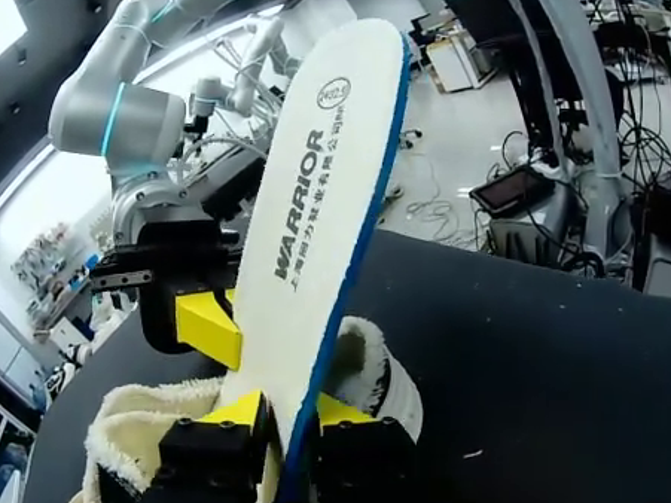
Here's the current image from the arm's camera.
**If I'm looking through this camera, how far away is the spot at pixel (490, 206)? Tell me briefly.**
Measured from the camera, the spot at pixel (490, 206) is 89.1 centimeters away.

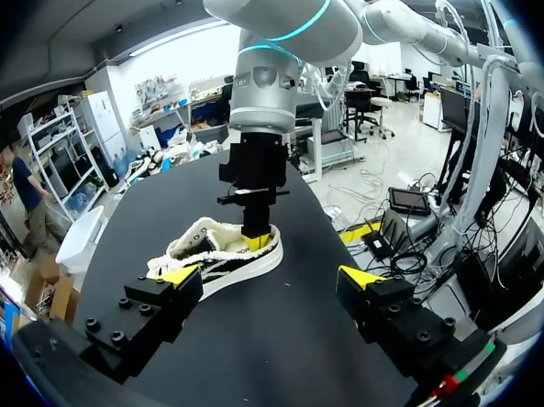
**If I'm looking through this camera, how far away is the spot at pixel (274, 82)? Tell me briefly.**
Measured from the camera, the spot at pixel (274, 82) is 21.3 centimeters away.

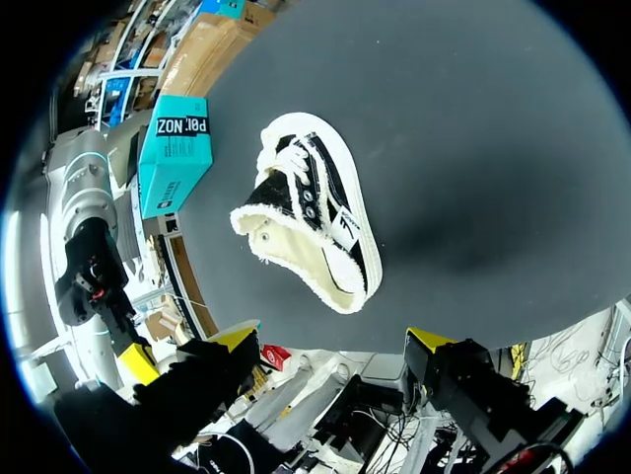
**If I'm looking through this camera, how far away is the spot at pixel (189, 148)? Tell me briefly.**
Measured from the camera, the spot at pixel (189, 148) is 34.6 centimeters away.

